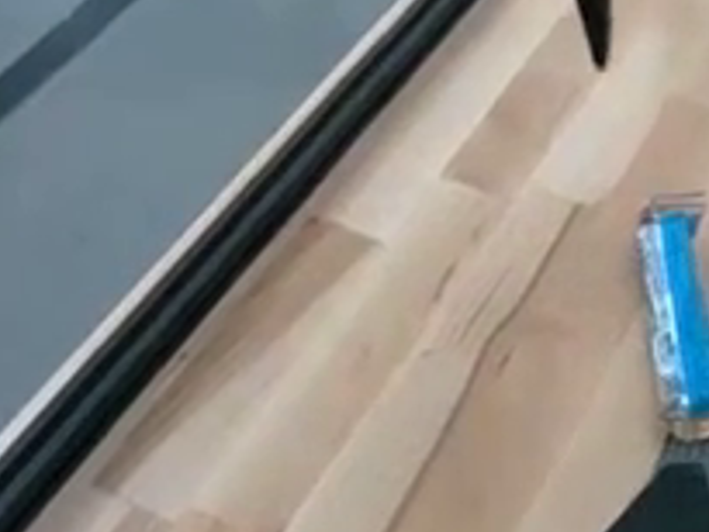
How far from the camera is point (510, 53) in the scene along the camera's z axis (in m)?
0.656

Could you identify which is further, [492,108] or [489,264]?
[492,108]

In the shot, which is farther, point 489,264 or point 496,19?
point 496,19

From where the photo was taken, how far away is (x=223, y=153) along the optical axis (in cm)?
185.6

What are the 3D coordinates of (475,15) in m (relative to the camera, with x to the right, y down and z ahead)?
(0.074, -0.151, 0.682)

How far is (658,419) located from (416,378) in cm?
11.3

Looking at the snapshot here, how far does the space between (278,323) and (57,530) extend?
13.1cm

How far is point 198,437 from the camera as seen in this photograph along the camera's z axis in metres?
0.519

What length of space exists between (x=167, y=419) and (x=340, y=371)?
0.255ft

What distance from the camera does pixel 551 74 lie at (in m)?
0.641

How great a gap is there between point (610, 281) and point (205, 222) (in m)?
0.203

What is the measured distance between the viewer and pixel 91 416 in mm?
523

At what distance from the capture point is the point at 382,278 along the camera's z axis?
0.561 m

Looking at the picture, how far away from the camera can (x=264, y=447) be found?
0.509 m

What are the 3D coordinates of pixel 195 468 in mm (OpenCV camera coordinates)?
(-66, 88, 508)

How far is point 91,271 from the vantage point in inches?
68.47

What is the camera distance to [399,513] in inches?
18.83

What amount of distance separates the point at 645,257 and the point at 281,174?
194mm

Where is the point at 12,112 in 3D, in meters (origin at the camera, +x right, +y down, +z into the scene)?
(-0.532, -0.245, 1.985)

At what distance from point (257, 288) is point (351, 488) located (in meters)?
0.124
